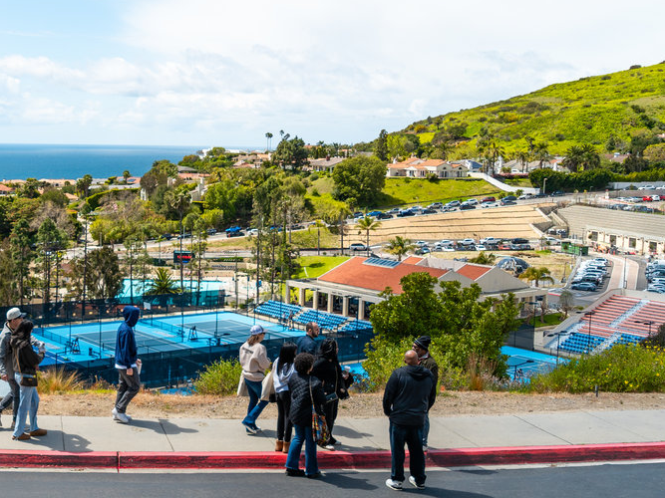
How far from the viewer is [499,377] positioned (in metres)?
17.6

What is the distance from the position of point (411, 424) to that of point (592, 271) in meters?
62.8

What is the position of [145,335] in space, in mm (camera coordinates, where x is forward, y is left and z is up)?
(44792, 10675, -4913)

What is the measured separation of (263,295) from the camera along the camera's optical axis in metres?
64.8

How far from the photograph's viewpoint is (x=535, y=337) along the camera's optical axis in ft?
152

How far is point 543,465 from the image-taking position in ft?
34.5

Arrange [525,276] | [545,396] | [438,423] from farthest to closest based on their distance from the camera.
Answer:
[525,276] → [545,396] → [438,423]

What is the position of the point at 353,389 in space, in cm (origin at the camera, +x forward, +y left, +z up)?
(1480, -38, -262)

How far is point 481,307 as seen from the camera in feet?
100

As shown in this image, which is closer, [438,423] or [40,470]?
[40,470]

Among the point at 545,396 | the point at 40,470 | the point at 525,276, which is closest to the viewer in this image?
the point at 40,470

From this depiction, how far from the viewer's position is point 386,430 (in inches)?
449

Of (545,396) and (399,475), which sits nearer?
(399,475)

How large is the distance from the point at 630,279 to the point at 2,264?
50.0 m

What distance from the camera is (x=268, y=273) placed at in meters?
72.1

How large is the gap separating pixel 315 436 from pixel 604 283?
200 feet

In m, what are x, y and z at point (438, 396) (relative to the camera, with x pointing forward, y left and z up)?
(13.58, -1.78, -2.50)

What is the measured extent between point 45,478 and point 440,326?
22252 mm

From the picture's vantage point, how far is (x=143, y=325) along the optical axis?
48212mm

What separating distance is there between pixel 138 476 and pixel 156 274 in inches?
2708

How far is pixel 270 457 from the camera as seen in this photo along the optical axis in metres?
9.84

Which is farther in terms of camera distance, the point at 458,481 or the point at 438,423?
the point at 438,423

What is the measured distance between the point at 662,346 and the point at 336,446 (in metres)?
28.6
